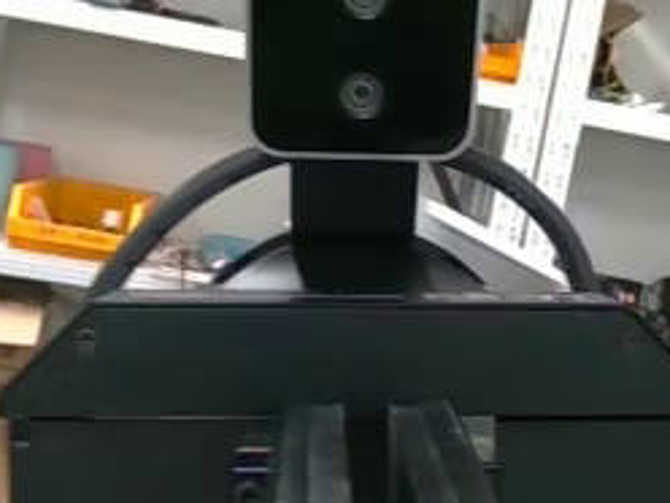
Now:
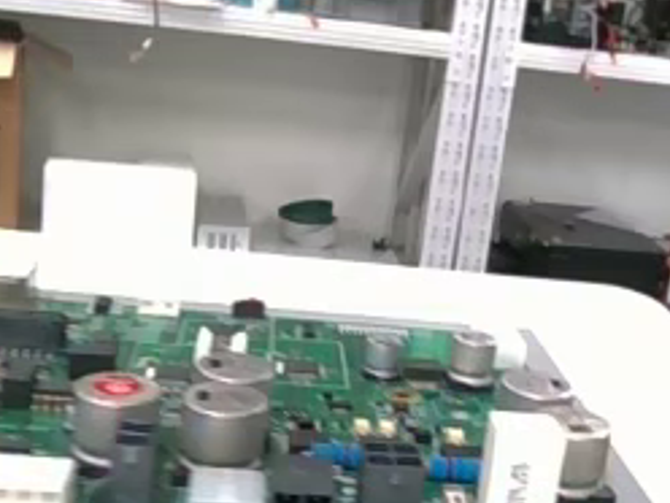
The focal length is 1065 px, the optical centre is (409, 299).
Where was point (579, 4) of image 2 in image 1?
hidden
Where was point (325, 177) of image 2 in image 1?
hidden
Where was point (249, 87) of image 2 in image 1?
hidden
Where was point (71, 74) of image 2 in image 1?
hidden
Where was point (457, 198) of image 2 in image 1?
hidden
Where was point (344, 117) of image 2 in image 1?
hidden
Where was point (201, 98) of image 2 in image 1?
hidden
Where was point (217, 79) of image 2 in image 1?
hidden
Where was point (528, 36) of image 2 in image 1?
hidden
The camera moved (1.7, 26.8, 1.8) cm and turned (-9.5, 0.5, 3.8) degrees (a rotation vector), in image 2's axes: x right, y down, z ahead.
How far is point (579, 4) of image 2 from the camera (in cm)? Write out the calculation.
Match in image 1: hidden, so can't triangulate
Depth by eye ≈ 265.5 cm
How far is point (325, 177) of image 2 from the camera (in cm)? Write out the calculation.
Match in image 1: hidden, so can't triangulate
Depth by eye ≈ 296.5 cm
